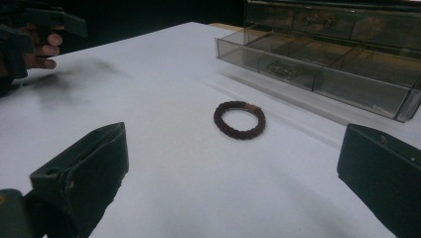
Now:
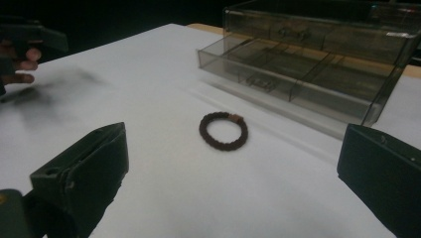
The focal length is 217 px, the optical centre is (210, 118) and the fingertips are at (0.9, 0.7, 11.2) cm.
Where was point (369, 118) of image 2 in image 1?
[406, 108]
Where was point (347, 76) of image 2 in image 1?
[378, 69]
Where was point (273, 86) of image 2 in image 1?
[295, 74]
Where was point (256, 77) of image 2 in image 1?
[277, 65]
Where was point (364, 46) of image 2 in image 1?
[401, 32]
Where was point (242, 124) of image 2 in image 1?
[259, 114]
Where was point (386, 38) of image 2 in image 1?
out of view
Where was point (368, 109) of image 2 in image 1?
[406, 96]
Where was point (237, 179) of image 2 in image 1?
[252, 168]
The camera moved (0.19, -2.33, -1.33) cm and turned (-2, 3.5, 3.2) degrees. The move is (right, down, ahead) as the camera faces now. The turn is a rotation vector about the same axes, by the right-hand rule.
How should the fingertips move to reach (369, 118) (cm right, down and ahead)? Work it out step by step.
In image 1: (406, 108)
Lens distortion: small
With the camera's turn undone = (406, 108) rotated by (2, -3.5, -3.2) degrees = (383, 91)
Parallax in y = 91 − 118 = -27 px
Pixels from centre = 91 − 118 = -27 px
Depth = (focal length × move down − pixels from centre × move ahead) ÷ parallax = (217 × (-2.33) − (-27) × (-1.33)) ÷ (-27) = (-505.61 − 35.91) ÷ (-27) = -541.52 ÷ (-27) = 20.1 cm
Right of the camera ≈ 15.0 cm
Down from the camera ≈ 0.0 cm
Offset = (right, down, depth) − fingertips = (15.0, 0.0, 20.1) − (0.9, 0.7, 11.2) = (14.1, -0.7, 8.9) cm
Between the fingers? no
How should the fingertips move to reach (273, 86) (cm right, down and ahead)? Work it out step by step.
In image 1: (295, 74)
Lens distortion: small
With the camera's turn undone = (295, 74) rotated by (2, -3.5, -3.2) degrees = (278, 63)
Parallax in y = 63 − 86 = -23 px
Pixels from centre = 63 − 118 = -55 px
Depth = (focal length × move down − pixels from centre × move ahead) ÷ parallax = (217 × (-2.33) − (-55) × (-1.33)) ÷ (-23) = (-505.61 − 73.15) ÷ (-23) = -578.76 ÷ (-23) = 25.2 cm
Right of the camera = (x − centre x) × depth ÷ focal length = (273 − 210) × 25.2 ÷ 217 = 7.3 cm
Down from the camera = (y − centre y) × depth ÷ focal length = (86 − 118) × 25.2 ÷ 217 = -3.7 cm
Offset = (right, down, depth) − fingertips = (7.3, -3.7, 25.2) − (0.9, 0.7, 11.2) = (6.4, -4.4, 14.0) cm
Between the fingers? no
